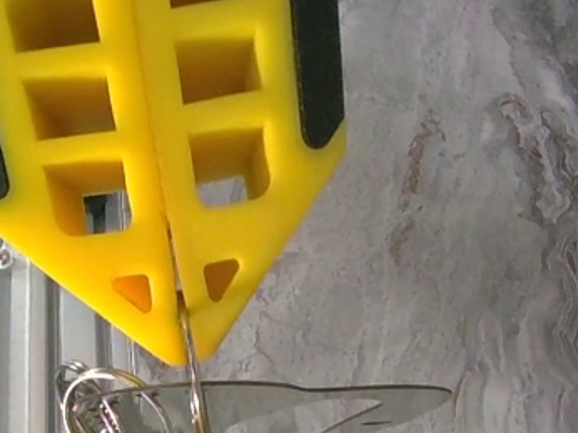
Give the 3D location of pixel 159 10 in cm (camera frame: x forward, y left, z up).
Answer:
(7.9, 1.6, 2.5)

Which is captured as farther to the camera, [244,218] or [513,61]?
[513,61]

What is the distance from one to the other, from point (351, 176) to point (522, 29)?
0.191 meters

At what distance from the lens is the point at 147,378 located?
0.361 m

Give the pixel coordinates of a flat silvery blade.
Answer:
[339,407]

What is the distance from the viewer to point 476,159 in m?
0.457

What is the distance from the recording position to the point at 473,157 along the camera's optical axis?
1.501 feet

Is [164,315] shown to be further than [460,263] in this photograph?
No

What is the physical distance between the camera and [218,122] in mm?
84

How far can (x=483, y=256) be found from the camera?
0.420 m

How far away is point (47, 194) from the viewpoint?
0.267 feet

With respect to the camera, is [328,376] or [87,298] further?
[328,376]

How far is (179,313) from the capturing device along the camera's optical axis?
9.0 cm

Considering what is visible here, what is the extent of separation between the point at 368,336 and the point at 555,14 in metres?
0.307

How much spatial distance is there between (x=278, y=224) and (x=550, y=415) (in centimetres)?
33.8

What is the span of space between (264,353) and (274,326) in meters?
0.018

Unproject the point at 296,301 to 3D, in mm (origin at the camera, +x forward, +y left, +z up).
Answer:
(394, -4, -51)

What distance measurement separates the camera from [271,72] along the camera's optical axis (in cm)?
8.4
